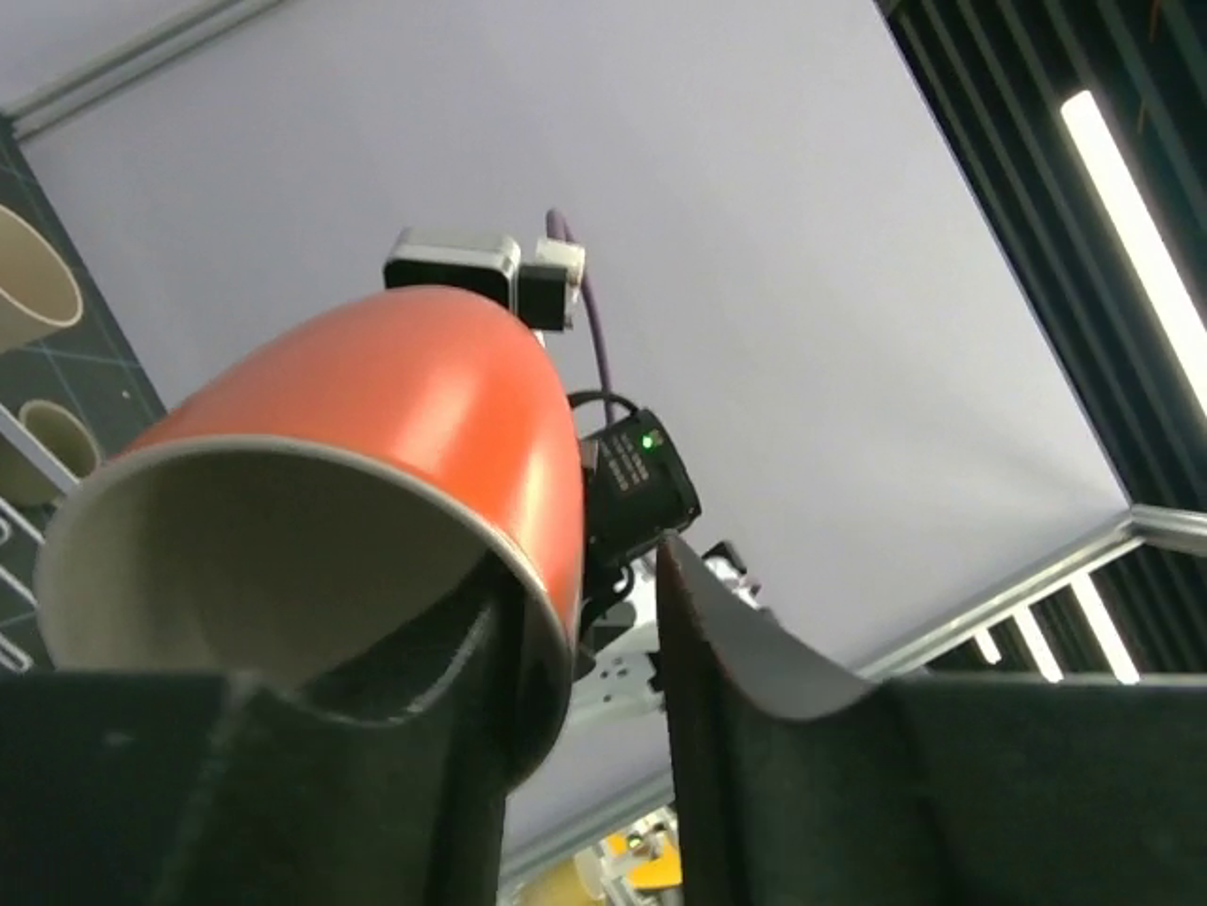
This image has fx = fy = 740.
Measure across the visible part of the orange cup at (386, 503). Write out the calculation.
Real size ≈ 7.0 cm
Edges: (128, 451), (581, 542)
Apparent size = √((581 − 128)² + (542 − 451)²) = 462 px
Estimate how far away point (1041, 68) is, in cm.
224.2
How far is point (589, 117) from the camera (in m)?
0.840
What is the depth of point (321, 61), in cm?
83.0
